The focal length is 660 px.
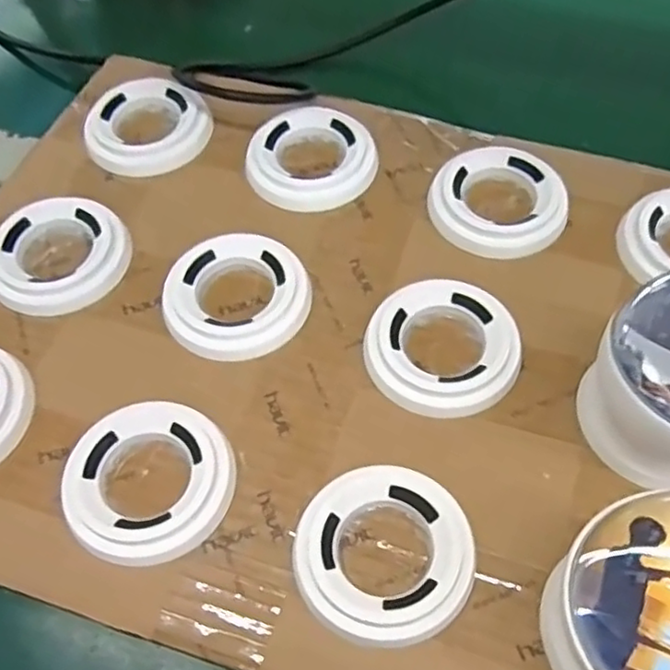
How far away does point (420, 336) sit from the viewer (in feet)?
1.04

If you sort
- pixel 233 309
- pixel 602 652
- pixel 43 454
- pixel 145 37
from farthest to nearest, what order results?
pixel 145 37 > pixel 233 309 > pixel 43 454 > pixel 602 652

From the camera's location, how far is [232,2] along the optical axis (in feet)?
1.96

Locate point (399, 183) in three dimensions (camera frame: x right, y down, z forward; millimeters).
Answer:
(36, -82, 379)

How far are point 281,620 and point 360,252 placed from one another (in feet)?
0.62

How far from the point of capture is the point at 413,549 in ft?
0.86

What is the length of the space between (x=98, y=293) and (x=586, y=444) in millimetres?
247

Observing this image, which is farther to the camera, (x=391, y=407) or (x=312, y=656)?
(x=391, y=407)

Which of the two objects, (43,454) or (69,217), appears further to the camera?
(69,217)

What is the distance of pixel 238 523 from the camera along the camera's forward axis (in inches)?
10.69

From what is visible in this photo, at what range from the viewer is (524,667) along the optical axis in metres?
0.24

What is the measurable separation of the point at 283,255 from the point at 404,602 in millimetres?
177

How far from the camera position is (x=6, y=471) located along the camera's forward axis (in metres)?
0.29

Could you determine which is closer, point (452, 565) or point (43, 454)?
point (452, 565)

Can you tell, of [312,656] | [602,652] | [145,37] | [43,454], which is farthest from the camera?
[145,37]

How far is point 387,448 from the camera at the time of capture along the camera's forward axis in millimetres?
288

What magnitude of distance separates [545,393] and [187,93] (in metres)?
0.27

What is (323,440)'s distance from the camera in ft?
0.96

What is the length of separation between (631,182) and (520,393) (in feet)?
0.49

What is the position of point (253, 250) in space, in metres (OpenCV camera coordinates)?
(-0.041, -0.042, 0.343)

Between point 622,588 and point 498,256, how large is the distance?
183 millimetres

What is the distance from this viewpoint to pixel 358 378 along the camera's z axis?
310mm

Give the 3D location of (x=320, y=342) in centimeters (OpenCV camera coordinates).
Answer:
(-0.7, 0.4, 32.2)
